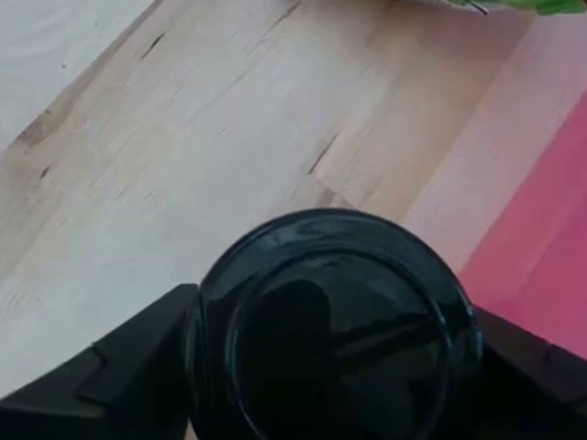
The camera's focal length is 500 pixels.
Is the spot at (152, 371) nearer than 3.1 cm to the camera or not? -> Nope
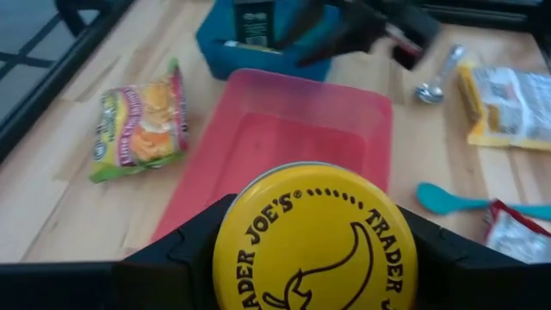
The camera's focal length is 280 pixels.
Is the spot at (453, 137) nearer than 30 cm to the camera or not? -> Nope
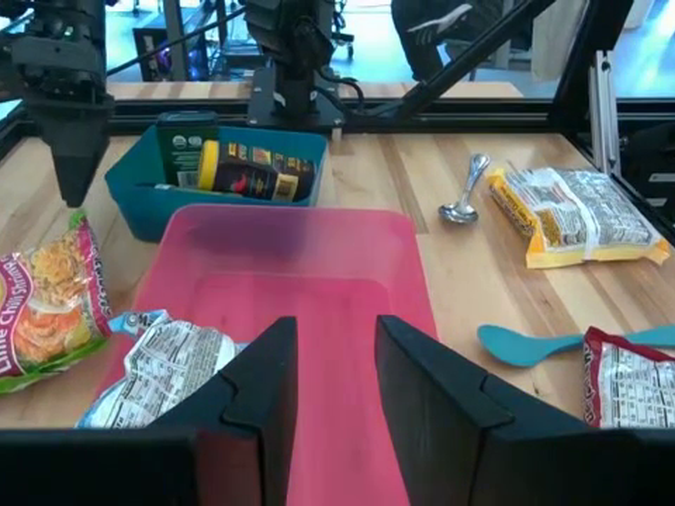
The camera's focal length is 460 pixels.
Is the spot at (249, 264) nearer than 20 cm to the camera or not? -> Nope
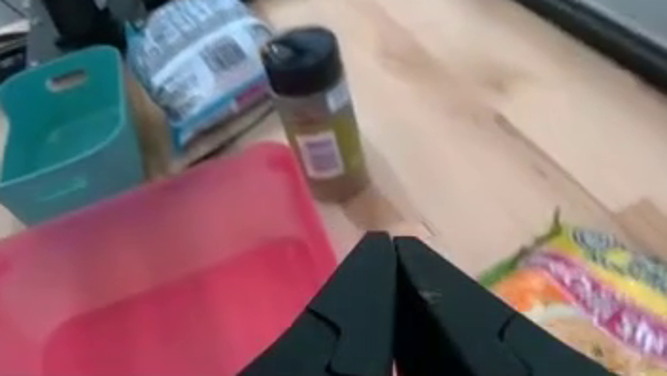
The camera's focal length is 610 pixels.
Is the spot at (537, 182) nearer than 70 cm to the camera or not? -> Yep
